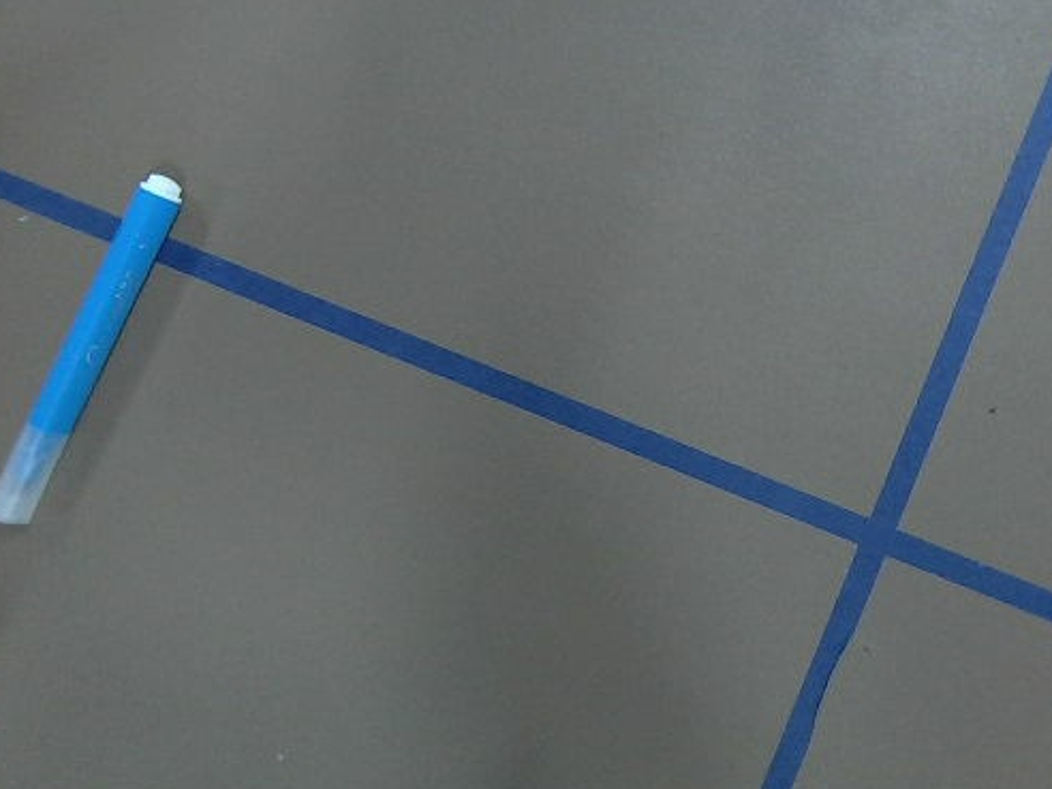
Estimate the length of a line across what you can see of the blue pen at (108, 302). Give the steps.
Actual size ≈ 13.5 cm
Edge pixels: (3, 522), (169, 177)
Size in the image = sqrt((169 - 3)^2 + (522 - 177)^2) = 383 px
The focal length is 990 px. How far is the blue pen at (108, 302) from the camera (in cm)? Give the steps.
Depth = focal length * actual size / size in the image = 990 * 13.5 / 383 = 34.9 cm
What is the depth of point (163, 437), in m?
0.358
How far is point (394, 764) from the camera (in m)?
0.353
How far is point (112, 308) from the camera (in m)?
0.348
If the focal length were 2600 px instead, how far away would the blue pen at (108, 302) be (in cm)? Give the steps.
Depth = focal length * actual size / size in the image = 2600 * 13.5 / 383 = 91.6 cm
